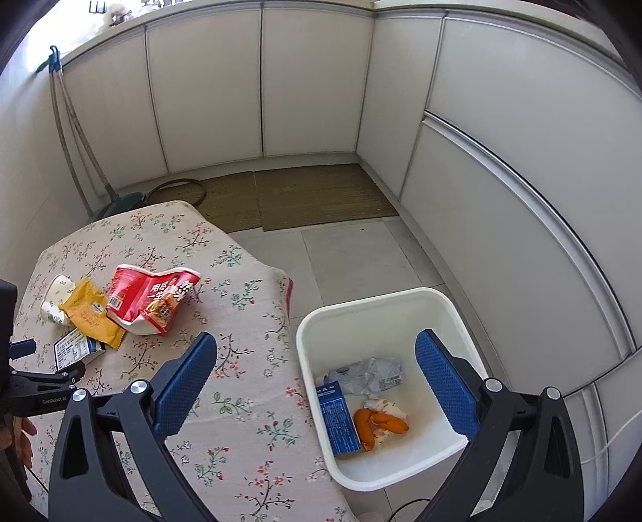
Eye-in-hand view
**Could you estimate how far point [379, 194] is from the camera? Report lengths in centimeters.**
95.4 cm

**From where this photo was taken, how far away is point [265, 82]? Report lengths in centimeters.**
69.2 cm

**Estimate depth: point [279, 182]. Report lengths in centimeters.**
95.9 cm

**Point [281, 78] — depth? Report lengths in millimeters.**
693 mm

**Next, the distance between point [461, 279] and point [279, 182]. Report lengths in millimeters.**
758 mm

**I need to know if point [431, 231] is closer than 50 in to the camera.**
yes

